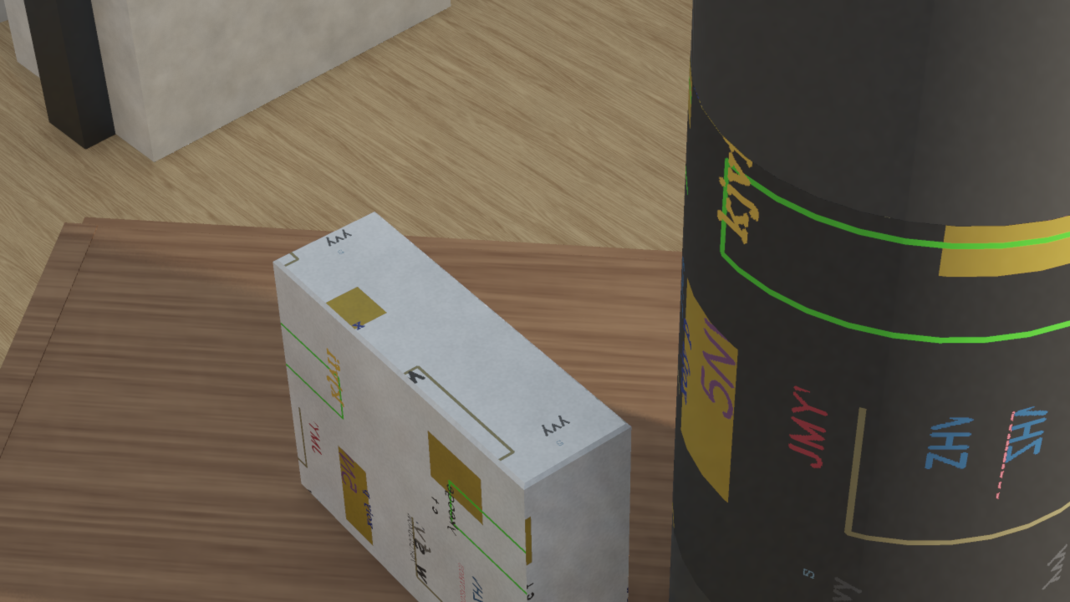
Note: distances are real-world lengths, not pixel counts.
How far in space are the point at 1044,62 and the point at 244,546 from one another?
24.9cm

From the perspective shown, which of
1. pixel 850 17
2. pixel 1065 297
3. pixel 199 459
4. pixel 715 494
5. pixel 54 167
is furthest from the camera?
pixel 54 167

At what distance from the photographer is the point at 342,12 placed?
2840mm

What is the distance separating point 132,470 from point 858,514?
8.07 inches

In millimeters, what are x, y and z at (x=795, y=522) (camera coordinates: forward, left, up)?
(391, -49, -41)

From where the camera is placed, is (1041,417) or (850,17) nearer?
(850,17)

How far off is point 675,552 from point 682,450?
0.111 feet

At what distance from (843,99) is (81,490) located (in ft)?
0.830

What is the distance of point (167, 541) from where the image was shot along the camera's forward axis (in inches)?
19.49

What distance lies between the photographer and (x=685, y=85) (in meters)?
2.842

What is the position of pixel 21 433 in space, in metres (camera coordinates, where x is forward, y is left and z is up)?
(0.523, 0.128, -0.033)

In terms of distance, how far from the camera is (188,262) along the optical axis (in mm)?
572

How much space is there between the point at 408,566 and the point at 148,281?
13.6 centimetres

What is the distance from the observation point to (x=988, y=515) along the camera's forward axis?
1.248 ft

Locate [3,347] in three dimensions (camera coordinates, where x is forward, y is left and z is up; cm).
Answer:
(246.8, 62.5, -5.5)

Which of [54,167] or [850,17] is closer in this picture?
[850,17]

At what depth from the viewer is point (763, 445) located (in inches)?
15.13

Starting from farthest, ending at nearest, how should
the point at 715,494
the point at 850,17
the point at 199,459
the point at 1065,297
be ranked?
the point at 199,459, the point at 715,494, the point at 1065,297, the point at 850,17

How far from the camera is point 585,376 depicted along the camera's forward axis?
535 millimetres

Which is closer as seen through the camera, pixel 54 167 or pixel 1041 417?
pixel 1041 417

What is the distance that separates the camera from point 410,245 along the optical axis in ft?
1.520

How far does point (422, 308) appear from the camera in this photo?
44.7cm

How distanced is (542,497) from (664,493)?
9.6 centimetres
